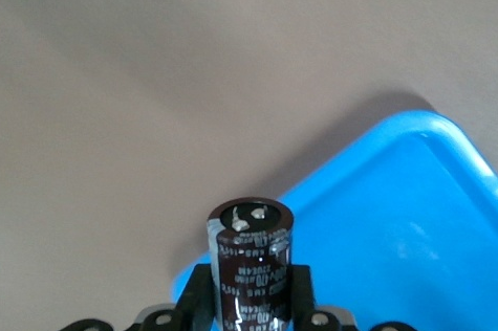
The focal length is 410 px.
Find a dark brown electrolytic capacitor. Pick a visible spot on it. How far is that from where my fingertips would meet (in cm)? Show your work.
Where the fingertips would meet: at (251, 302), depth ≈ 16.4 cm
Dark brown electrolytic capacitor: at (250, 271), depth ≈ 13.4 cm
Ahead = object depth − fingertip depth = 13.4 − 16.4 = -3.0 cm
Right of the fingertips ≈ 0.1 cm
Down from the fingertips ≈ -2.2 cm
Total distance = √(ahead² + right² + down²) = √((-3.0)² + 0.1² + (-2.2)²) = 3.7 cm
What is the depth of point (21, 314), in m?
0.396
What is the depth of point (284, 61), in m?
0.289
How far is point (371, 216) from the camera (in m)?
0.314
